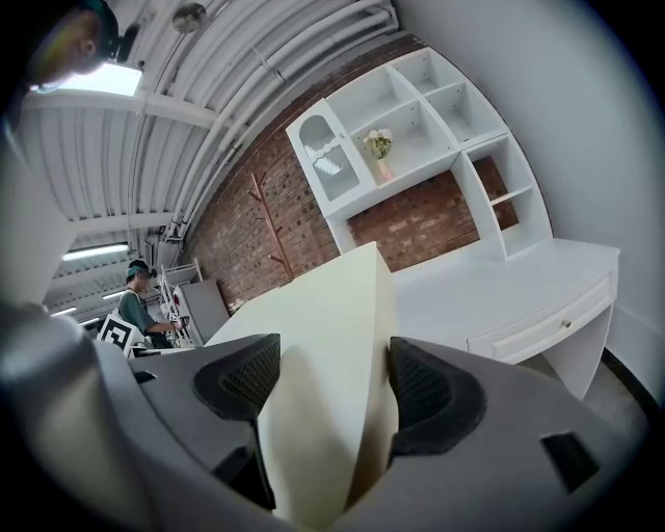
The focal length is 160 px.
real distance the spot at [274, 271] to the spot at [452, 164]: 1.583 m
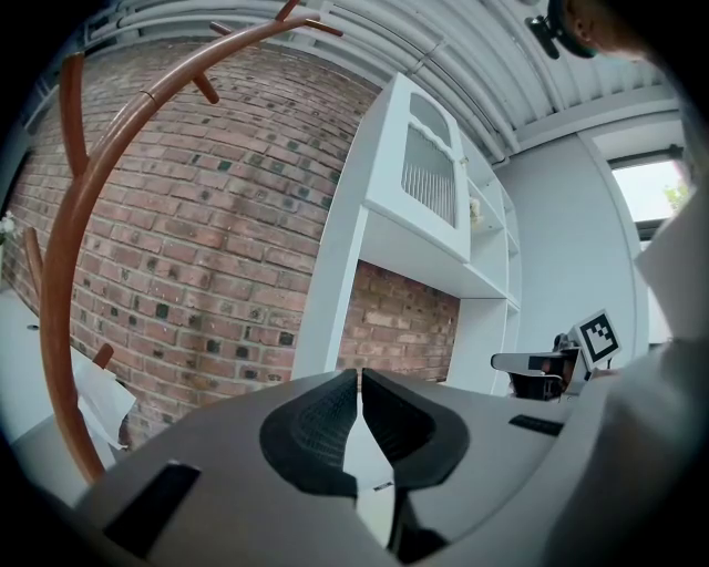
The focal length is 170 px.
real distance the spot at [228, 333] to the spot at [295, 140]: 0.703 m
